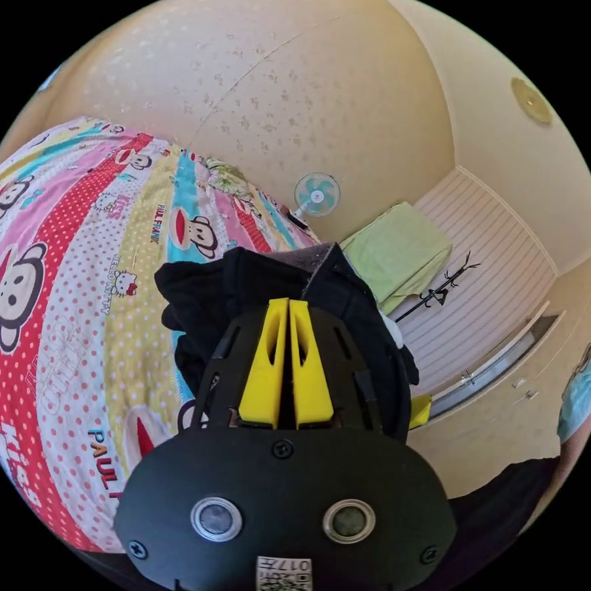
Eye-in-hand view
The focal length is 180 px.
Operator: depth from camera for the surface at 437,335
Robot: 172 centimetres
Operator: From this vantage point, how far off is the surface at 266,403?
Robot: 6 centimetres
Operator: Depth estimate for the surface at 402,196, please.
Robot: 186 centimetres
Operator: If you measured from the camera, would the surface at 384,271 or the surface at 229,167 be closer?
Robot: The surface at 229,167
Operator: I want to know how far the surface at 338,170 is from the camera.
Robot: 139 centimetres
Operator: How far is the surface at 159,201 from where the picture was taken?
Robot: 42 centimetres
Operator: How far is the surface at 229,167 away from the surface at 266,403?
Robot: 126 centimetres
